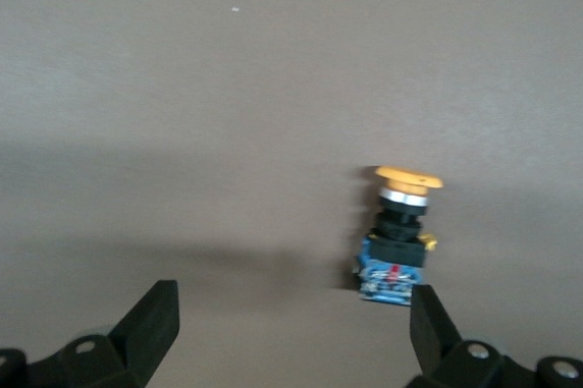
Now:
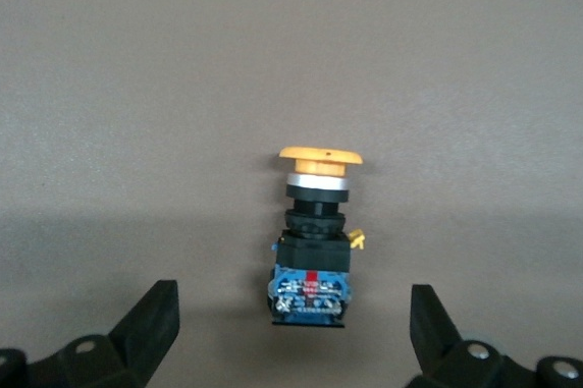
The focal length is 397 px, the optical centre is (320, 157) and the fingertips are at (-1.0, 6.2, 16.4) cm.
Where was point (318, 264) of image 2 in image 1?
[400, 259]
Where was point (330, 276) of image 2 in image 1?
[409, 269]
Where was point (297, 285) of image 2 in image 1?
[383, 274]
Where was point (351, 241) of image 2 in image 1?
[425, 245]
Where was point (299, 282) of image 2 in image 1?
[385, 272]
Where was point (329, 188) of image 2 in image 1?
[414, 204]
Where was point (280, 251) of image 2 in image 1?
[373, 246]
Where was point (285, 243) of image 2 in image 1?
[377, 242]
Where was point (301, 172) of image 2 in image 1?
[392, 189]
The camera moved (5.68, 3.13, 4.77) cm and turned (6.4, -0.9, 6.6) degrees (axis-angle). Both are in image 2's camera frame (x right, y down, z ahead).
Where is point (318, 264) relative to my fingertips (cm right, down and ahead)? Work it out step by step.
Same point in image 1: (400, 259)
Lens distortion: small
With the camera's turn undone = (400, 259) rotated by (-6.4, 0.9, -6.6) degrees = (424, 297)
Shift in x = 424 - 318 = 106 px
Pixels from centre = 424 - 320 = 104 px
Depth = (focal length * move right - pixels from centre * move ahead) / shift = (397 * 5.68 - 104 * 4.77) / 106 = (2254.96 - 496.08) / 106 = 1758.88 / 106 = 16.6 cm
Right of the camera = (x - centre x) * depth / focal length = (318 - 320) * 16.6 / 397 = -0.1 cm
Down from the camera = (y - centre y) * depth / focal length = (264 - 157) * 16.6 / 397 = 4.5 cm
From the fingertips = (right, down, depth) - fingertips = (-0.1, 4.5, 16.6) - (-1.0, 6.2, 16.4) = (0.9, -1.7, 0.2) cm
Would closing now pinch that exact spot? maybe
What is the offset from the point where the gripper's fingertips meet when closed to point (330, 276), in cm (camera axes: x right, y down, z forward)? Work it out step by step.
Same point in image 1: (409, 269)
Lens distortion: small
With the camera's turn undone = (409, 269) rotated by (-6.4, 0.9, -6.6) degrees = (434, 307)
Shift in x = 434 - 330 = 104 px
Pixels from centre = 434 - 320 = 114 px
Depth = (focal length * move right - pixels from centre * move ahead) / shift = (397 * 5.68 - 114 * 4.77) / 104 = (2254.96 - 543.78) / 104 = 1711.18 / 104 = 16.5 cm
Right of the camera = (x - centre x) * depth / focal length = (330 - 320) * 16.5 / 397 = 0.4 cm
Down from the camera = (y - centre y) * depth / focal length = (276 - 157) * 16.5 / 397 = 4.9 cm
From the fingertips = (right, down, depth) - fingertips = (0.4, 4.9, 16.5) - (-1.0, 6.2, 16.4) = (1.4, -1.3, 0.1) cm
Would closing now pinch that exact spot? maybe
